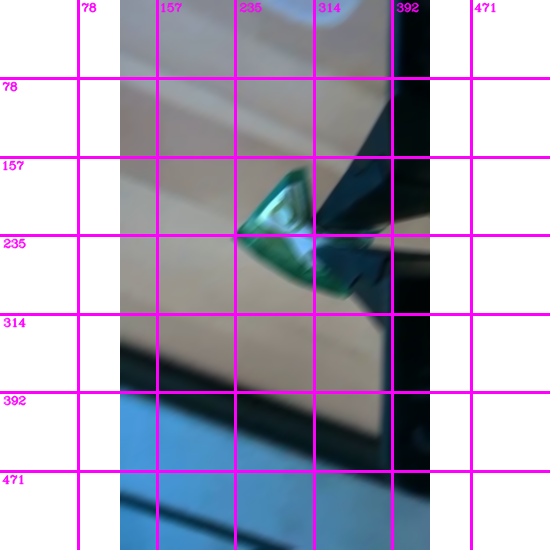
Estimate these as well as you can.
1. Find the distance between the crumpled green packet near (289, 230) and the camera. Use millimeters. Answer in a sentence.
The crumpled green packet near (289, 230) sits about 104mm away.
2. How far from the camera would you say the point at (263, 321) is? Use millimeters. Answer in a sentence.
The point at (263, 321) sits about 178mm away.
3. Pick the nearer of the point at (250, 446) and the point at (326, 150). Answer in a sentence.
That's the point at (326, 150).
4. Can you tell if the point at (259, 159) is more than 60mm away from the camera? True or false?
true
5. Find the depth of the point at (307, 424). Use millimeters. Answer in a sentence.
The depth is 184mm.
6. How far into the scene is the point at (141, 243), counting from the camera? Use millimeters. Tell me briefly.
Around 173mm.
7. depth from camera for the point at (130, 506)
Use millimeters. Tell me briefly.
210mm, roughly.
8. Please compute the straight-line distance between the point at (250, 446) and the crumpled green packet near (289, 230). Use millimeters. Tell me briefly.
Around 154mm.
